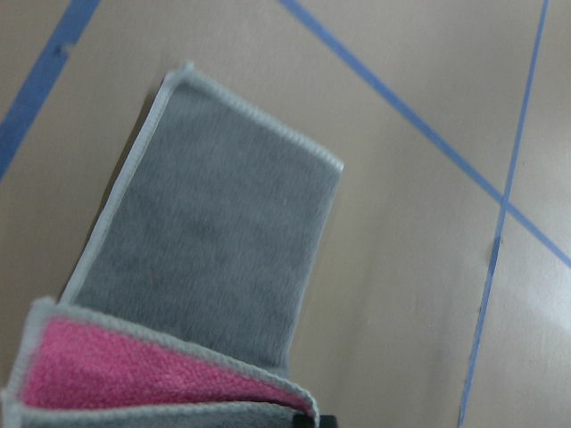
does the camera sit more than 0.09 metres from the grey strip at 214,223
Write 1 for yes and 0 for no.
1
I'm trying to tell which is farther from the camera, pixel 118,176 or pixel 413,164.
Pixel 413,164
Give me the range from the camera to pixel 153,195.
0.21 metres
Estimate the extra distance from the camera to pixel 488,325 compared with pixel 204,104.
0.18 metres
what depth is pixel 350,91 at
0.30 metres
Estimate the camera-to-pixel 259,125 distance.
0.25 metres
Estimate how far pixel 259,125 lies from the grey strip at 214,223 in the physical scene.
0.07 metres
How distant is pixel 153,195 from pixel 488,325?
0.35 metres
